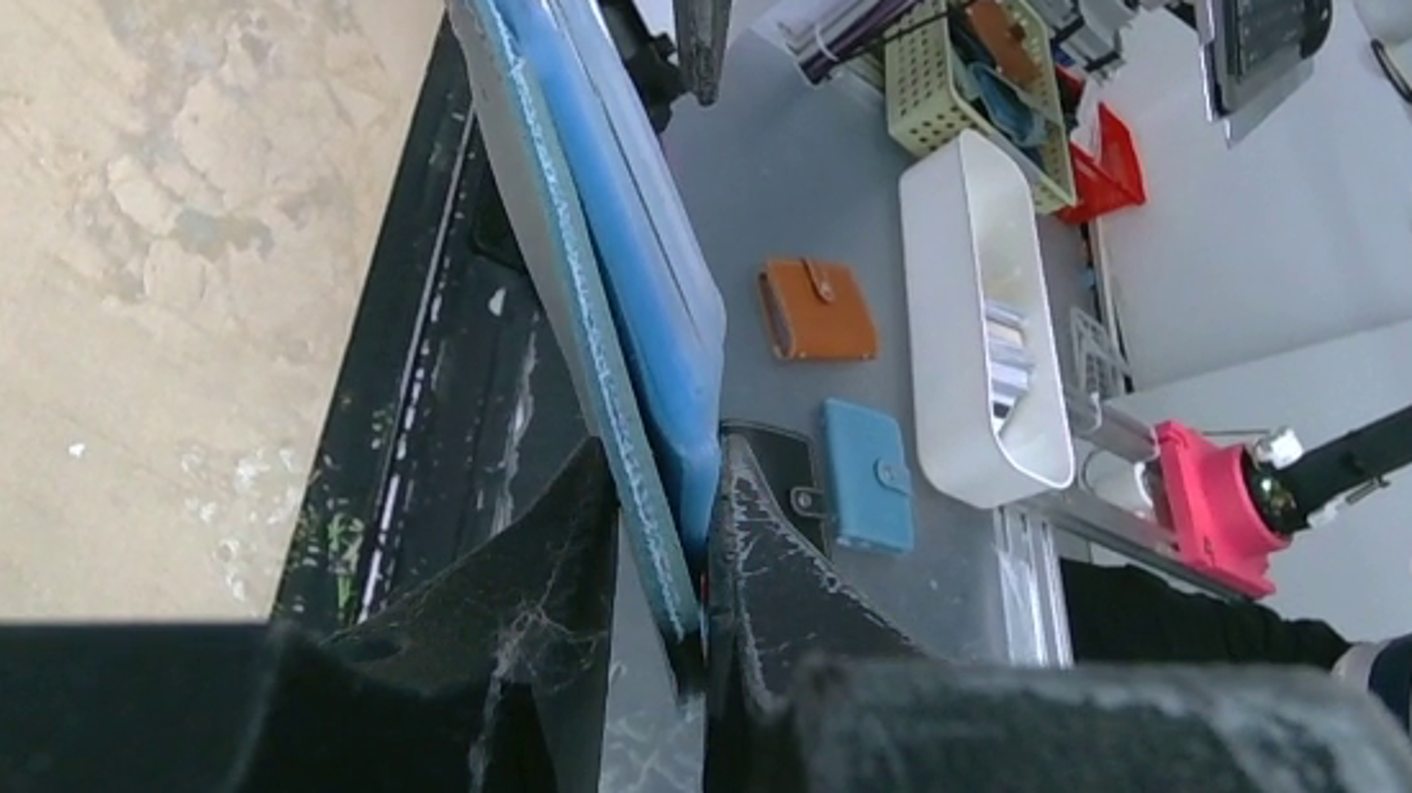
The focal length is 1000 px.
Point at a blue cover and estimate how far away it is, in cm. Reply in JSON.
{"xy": [861, 437], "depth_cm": 73.6}
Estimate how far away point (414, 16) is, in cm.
65.4
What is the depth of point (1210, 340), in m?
2.786
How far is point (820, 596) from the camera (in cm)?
8.5
